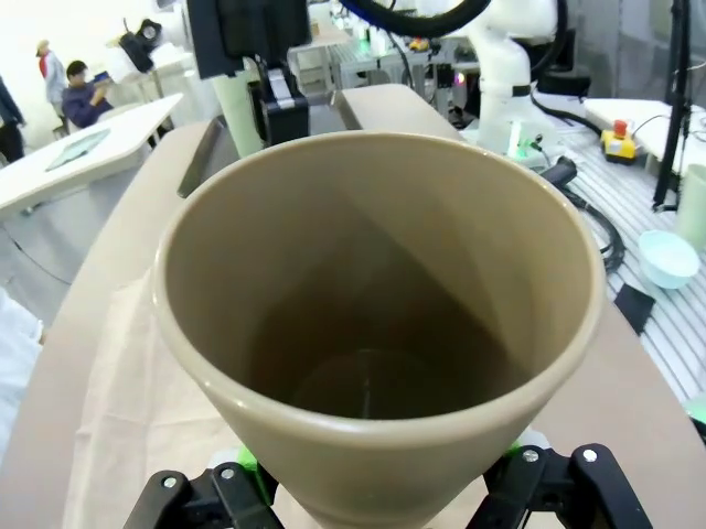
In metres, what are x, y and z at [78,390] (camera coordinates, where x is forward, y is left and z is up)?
(0.309, 0.261, -0.115)

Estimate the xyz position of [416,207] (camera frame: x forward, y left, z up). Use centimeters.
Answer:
(12.1, -2.0, 1.9)

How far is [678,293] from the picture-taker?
0.472 meters

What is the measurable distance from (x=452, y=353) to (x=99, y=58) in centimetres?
505.7

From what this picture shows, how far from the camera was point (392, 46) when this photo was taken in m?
2.023

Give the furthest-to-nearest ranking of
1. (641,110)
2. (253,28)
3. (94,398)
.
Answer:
1. (641,110)
2. (94,398)
3. (253,28)

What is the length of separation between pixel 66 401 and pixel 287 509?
0.809 ft

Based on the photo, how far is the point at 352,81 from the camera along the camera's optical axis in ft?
6.886

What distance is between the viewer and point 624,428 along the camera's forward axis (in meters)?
0.224

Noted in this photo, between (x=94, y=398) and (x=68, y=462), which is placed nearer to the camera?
(x=68, y=462)

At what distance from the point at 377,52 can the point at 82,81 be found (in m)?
2.863

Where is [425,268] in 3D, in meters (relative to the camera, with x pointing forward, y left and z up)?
(0.131, -0.024, 0.001)

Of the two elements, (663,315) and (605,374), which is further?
(663,315)

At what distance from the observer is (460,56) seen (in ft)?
9.596

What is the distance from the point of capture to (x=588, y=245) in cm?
7.4

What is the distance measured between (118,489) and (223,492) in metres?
0.217

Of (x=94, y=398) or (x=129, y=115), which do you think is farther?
(x=129, y=115)

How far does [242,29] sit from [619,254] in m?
0.618

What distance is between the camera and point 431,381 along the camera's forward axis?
147 millimetres

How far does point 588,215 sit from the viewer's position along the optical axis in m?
0.647

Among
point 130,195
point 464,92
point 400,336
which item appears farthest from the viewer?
point 464,92

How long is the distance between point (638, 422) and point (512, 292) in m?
0.225

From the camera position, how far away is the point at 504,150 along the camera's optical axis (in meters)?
0.816
